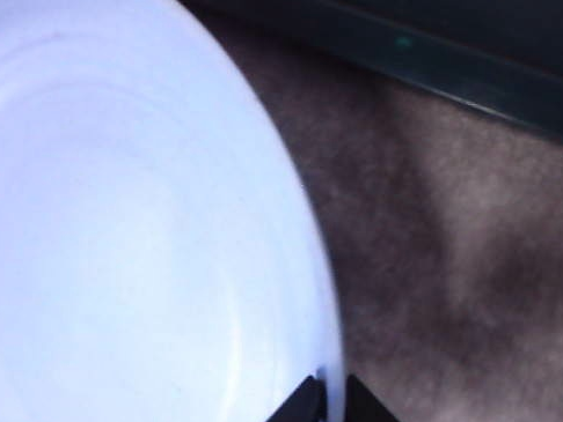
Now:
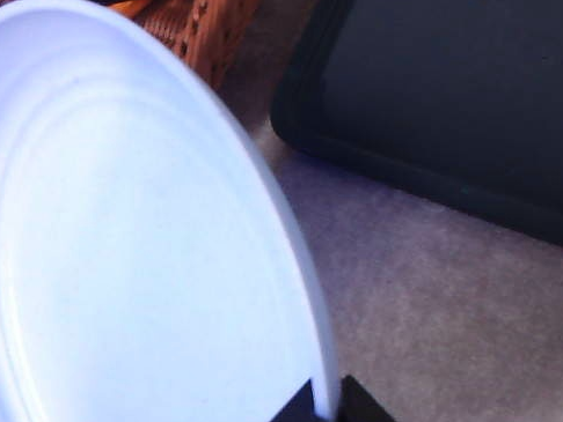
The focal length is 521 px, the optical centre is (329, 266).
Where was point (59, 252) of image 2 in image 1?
out of view
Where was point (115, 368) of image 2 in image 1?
out of view
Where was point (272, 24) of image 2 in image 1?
out of view
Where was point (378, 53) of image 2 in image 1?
out of view
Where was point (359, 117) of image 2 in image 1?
out of view
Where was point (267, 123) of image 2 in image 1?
out of view
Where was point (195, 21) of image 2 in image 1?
out of view
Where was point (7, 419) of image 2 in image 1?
out of view
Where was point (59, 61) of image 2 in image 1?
out of view
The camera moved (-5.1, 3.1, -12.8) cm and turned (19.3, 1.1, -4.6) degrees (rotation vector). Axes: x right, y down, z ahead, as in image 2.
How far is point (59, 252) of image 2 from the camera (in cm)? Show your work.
Match in image 1: out of view, so can't triangulate
Depth by eye ≈ 19.1 cm
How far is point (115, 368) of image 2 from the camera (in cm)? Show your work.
Match in image 1: out of view, so can't triangulate
Depth by eye ≈ 18.1 cm
